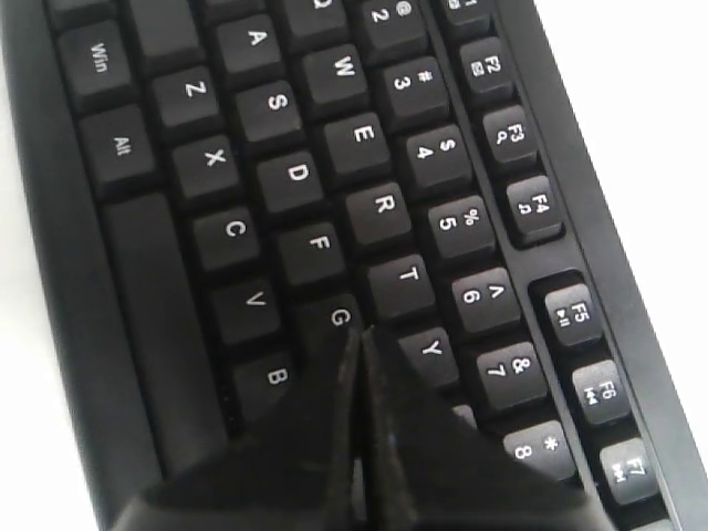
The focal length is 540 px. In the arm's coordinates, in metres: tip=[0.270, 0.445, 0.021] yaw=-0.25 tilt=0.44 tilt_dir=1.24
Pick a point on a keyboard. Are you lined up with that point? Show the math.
Keyboard: at (259, 174)
Where the gripper would land: (356, 386)
Offset right in the picture ≈ -0.025 m
Offset up in the picture ≈ 0.053 m
Picture right, in the arm's axes = (cos(yaw), sin(yaw)) = (cos(-0.25), sin(-0.25)) = (0.969, -0.247)
Picture up, in the arm's axes = (-sin(yaw), cos(yaw)) = (0.247, 0.969)
Move = offset right × picture right + offset up × picture up = -0.025 × (0.969, -0.247) + 0.053 × (0.247, 0.969) = (-0.011, 0.058) m
New position = tip + move = (0.270, 0.445) + (-0.011, 0.058) = (0.259, 0.503) m
Length of the move = √((-0.011)² + 0.058²) = 0.059 m
Lined up (within 0.02 m)? 0.059 ≥ 0.02, so no
